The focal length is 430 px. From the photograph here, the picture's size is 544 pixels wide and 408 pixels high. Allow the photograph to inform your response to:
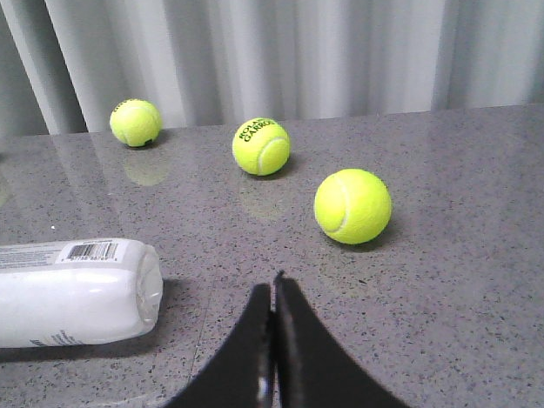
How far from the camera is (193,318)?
33.0 centimetres

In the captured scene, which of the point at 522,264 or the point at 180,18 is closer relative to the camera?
the point at 522,264

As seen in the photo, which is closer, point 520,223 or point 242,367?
point 242,367

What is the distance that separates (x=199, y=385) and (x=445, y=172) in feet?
1.52

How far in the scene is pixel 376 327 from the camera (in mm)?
309

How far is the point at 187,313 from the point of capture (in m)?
0.34

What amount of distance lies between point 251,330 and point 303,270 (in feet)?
0.92

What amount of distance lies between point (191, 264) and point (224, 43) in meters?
0.38

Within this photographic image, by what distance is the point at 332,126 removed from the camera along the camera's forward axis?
0.62 metres

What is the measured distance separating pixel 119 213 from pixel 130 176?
3.46 inches

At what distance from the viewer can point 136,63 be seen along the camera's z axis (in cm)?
64.8

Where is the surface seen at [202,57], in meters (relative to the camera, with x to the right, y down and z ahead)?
(-0.105, -0.220, 0.643)

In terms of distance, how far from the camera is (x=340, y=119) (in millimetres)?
638

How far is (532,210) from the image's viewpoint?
40.9cm

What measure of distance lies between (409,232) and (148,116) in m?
0.38

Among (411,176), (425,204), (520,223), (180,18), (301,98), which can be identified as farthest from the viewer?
(301,98)

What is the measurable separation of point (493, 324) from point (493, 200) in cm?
16.5

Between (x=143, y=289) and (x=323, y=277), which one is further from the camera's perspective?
(x=323, y=277)

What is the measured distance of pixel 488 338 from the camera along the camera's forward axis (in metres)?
0.29

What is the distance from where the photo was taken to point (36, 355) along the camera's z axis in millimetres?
315

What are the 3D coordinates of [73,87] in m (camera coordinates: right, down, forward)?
(-0.316, -0.186, 0.682)

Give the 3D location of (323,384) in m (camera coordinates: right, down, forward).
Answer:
(0.008, 0.029, 0.069)

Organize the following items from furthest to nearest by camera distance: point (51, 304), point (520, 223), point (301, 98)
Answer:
point (301, 98)
point (520, 223)
point (51, 304)
